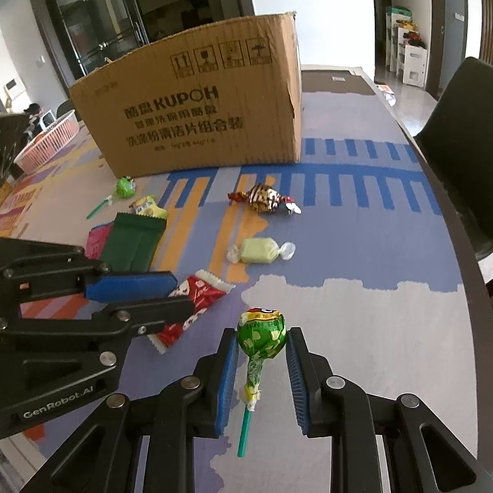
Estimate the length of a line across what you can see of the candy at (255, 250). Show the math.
Real span ≈ 4.8 cm
Endpoints: (228, 250), (295, 250)
Span in the image = 295 − 228 = 67 px
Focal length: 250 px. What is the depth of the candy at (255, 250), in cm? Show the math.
Distance = focal length × real span / span in the image = 250 × 4.8 / 67 = 17.9 cm
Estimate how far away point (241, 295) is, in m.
0.17
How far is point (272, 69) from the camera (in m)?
0.15
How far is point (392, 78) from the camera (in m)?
2.38
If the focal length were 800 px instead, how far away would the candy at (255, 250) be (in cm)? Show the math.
Distance = focal length × real span / span in the image = 800 × 4.8 / 67 = 57.3 cm
